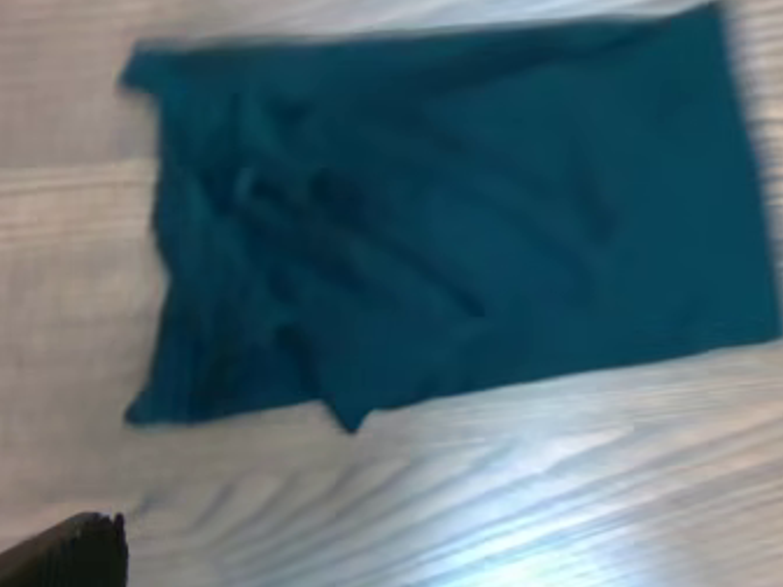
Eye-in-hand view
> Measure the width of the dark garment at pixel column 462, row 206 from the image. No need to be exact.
180 mm
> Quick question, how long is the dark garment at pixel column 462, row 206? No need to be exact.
304 mm
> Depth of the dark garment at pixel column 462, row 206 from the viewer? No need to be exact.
377 mm
